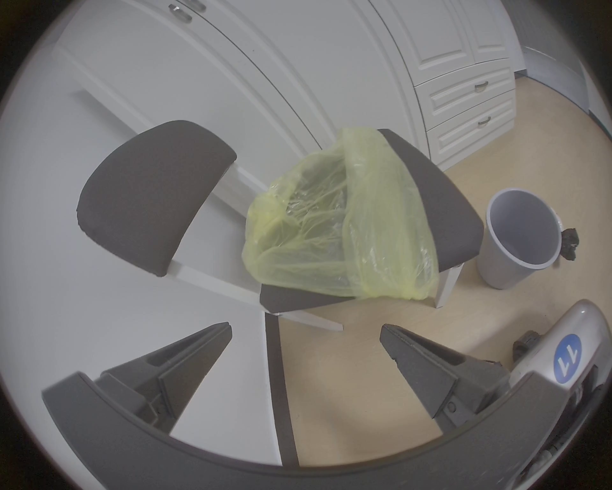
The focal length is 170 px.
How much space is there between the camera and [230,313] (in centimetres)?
61.0

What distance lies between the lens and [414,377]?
0.181 ft

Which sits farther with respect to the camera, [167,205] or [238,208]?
[238,208]

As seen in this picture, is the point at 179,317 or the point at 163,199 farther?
the point at 179,317

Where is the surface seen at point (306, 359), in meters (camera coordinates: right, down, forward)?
(0.003, 0.475, 0.612)

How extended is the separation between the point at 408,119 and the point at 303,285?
66.6 cm

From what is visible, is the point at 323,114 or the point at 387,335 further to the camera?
the point at 323,114

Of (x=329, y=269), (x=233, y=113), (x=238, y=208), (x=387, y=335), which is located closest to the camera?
(x=387, y=335)

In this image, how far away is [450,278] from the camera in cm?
23.0

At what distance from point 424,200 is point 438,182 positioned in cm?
4.0

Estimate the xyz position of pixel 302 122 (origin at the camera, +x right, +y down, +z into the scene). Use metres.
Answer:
(-0.012, -0.374, 0.433)

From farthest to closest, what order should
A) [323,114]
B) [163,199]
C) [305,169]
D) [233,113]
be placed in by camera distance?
1. [323,114]
2. [233,113]
3. [305,169]
4. [163,199]

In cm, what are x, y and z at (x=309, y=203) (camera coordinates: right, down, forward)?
(0.7, -8.4, 32.2)

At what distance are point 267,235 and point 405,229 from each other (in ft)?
0.570

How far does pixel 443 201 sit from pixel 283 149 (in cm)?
47.8

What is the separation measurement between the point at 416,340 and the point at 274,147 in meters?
0.569

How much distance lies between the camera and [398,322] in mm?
490

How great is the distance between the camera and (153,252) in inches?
7.20

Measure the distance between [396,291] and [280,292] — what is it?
0.657ft

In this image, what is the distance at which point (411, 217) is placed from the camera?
13.8cm

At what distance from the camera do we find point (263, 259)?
199 millimetres

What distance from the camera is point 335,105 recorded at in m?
0.403

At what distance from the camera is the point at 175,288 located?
477mm
